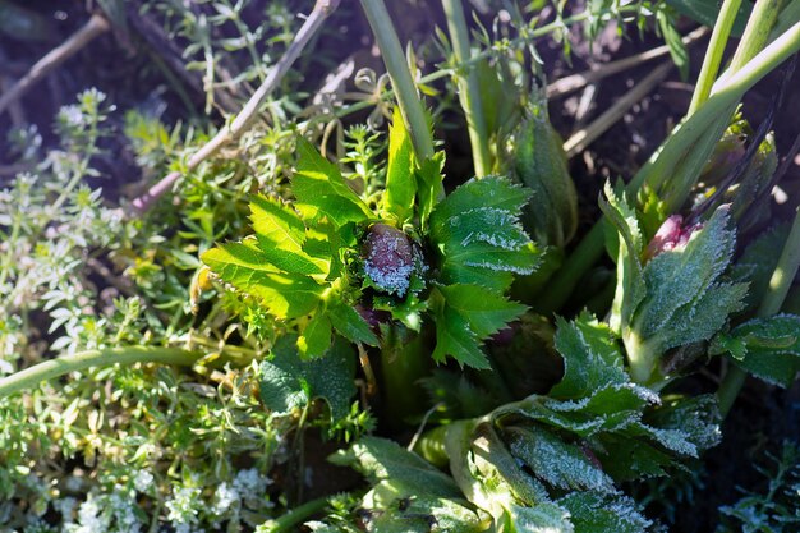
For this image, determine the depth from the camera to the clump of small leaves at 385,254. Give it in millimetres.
300
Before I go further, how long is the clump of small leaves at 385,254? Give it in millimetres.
77
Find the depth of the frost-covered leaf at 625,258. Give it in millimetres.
319
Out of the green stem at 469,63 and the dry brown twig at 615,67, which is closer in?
green stem
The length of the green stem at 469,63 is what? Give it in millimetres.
89
